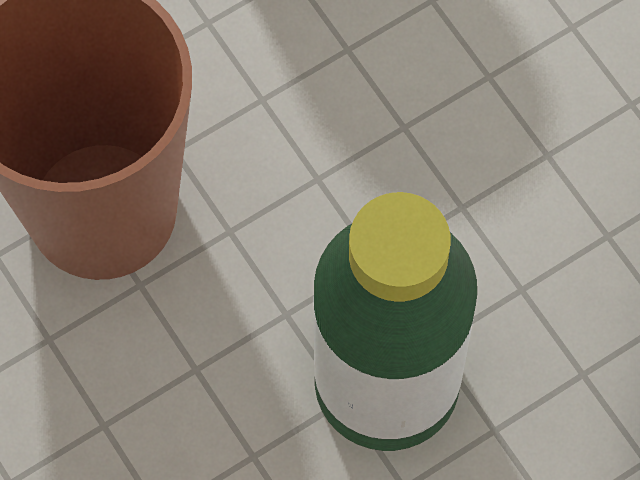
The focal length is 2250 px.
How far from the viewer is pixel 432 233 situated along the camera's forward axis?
0.664 m

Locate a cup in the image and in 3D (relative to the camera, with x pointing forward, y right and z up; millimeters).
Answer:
[92, 126], at (808, -82, 41)

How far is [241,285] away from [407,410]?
9.6 centimetres

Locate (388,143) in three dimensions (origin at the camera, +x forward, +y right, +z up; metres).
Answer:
(0.825, 0.025, 0.035)

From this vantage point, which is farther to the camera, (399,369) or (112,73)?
(112,73)

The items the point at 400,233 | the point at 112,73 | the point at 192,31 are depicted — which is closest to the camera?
the point at 400,233

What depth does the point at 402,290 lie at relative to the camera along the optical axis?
0.661 m

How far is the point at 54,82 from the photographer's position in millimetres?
776

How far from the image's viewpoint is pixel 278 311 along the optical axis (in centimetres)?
80.1

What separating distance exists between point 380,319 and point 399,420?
7.7cm

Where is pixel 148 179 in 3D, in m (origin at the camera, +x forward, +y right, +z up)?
(0.717, -0.055, 0.019)

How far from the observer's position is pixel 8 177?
0.700m

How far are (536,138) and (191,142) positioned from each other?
127 millimetres

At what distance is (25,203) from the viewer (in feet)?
2.377

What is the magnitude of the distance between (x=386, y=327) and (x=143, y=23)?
5.33 inches

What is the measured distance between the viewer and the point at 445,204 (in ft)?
2.677

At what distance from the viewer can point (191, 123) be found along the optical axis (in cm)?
82.8

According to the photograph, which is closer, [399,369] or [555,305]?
[399,369]
